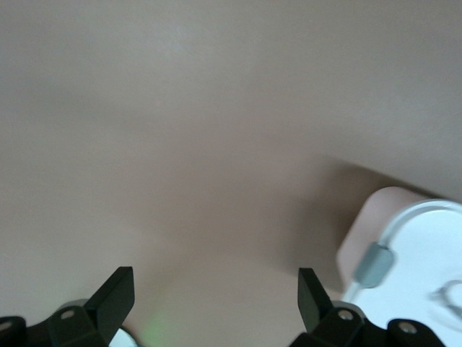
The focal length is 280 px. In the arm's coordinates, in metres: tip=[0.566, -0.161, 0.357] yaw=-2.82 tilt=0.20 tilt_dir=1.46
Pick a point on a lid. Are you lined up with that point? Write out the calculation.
Lid: pixel (408, 276)
Going straight down, the gripper lands at: (243, 158)
Gap right in the image ~ 0.233 m
Gap up in the image ~ -0.137 m
Image right, in the arm's axes = (cos(yaw), sin(yaw)) = (cos(-2.82), sin(-2.82)) = (-0.949, -0.316)
Image up, in the arm's axes = (-sin(yaw), cos(yaw)) = (0.316, -0.949)
Move = gap right * image right + gap up * image up = 0.233 * (-0.949, -0.316) + (-0.137) * (0.316, -0.949) = (-0.264, 0.056) m
Goal = tip + move = (0.566, -0.161) + (-0.264, 0.056) = (0.302, -0.105) m
Length of the move = sqrt((-0.264)**2 + 0.056**2) = 0.270 m
Lined up (within 0.02 m)? 0.270 >= 0.02, so no
